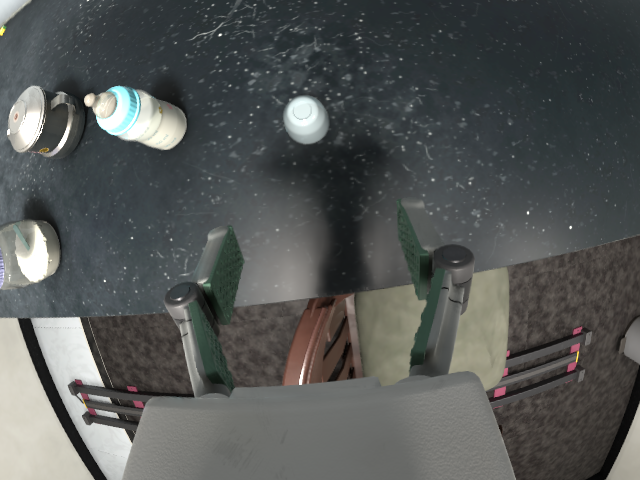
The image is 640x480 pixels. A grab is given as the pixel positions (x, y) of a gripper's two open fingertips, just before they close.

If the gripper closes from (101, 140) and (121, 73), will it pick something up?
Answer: Yes

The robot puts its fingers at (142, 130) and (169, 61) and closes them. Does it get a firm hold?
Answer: No

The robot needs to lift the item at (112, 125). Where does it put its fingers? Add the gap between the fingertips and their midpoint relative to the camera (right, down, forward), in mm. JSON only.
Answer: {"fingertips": [[96, 136], [130, 80]], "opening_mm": 55, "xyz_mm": [-172, -109, 208]}

